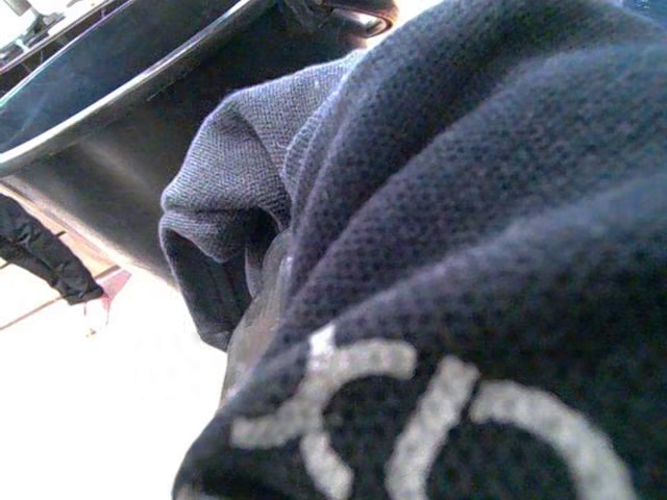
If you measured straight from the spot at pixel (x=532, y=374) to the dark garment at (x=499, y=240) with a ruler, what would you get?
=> As the crow flies, the spot at pixel (x=532, y=374) to the dark garment at (x=499, y=240) is 0.9 in.
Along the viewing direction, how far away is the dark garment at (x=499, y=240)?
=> In this image, the depth of the dark garment at (x=499, y=240) is roughly 2.8 in.
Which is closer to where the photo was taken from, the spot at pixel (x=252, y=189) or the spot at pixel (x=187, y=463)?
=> Of the spot at pixel (x=252, y=189) and the spot at pixel (x=187, y=463), the shallower in depth is the spot at pixel (x=187, y=463).
